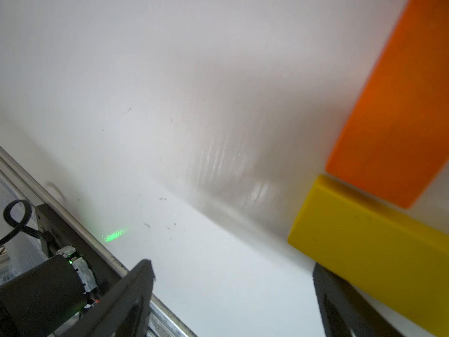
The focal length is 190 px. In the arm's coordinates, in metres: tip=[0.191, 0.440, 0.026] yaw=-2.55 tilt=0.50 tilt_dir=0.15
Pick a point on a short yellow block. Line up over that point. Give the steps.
Short yellow block: at (428, 275)
Going straight down, the gripper lands at: (243, 252)
Offset right in the picture ≈ 0.072 m
Offset up in the picture ≈ 0.024 m (measured in the arm's xy plane; from this camera angle, the point appears below the landing spot)
Picture right, in the arm's axes = (cos(yaw), sin(yaw)) = (cos(-2.55), sin(-2.55)) = (-0.830, -0.558)
Picture up, in the arm's axes = (-sin(yaw), cos(yaw)) = (0.558, -0.830)
Move = offset right * picture right + offset up * picture up = 0.072 * (-0.830, -0.558) + 0.024 * (0.558, -0.830) = (-0.046, -0.060) m
New position = tip + move = (0.191, 0.440) + (-0.046, -0.060) = (0.145, 0.380) m
Distance to move = sqrt((-0.046)^2 + (-0.060)^2) = 0.076 m
Lined up before the move (within 0.02 m)? 0.076 >= 0.02, so no
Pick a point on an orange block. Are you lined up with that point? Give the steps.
Orange block: at (431, 89)
Going straight down, the gripper lands at: (243, 252)
Offset right in the picture ≈ 0.061 m
Offset up in the picture ≈ 0.080 m
Picture right, in the arm's axes = (cos(yaw), sin(yaw)) = (cos(-2.55), sin(-2.55)) = (-0.830, -0.558)
Picture up, in the arm's axes = (-sin(yaw), cos(yaw)) = (0.558, -0.830)
Move = offset right * picture right + offset up * picture up = 0.061 * (-0.830, -0.558) + 0.080 * (0.558, -0.830) = (-0.006, -0.100) m
New position = tip + move = (0.191, 0.440) + (-0.006, -0.100) = (0.185, 0.340) m
Distance to move = sqrt((-0.006)^2 + (-0.100)^2) = 0.100 m
Lined up (within 0.02 m)? 0.100 >= 0.02, so no
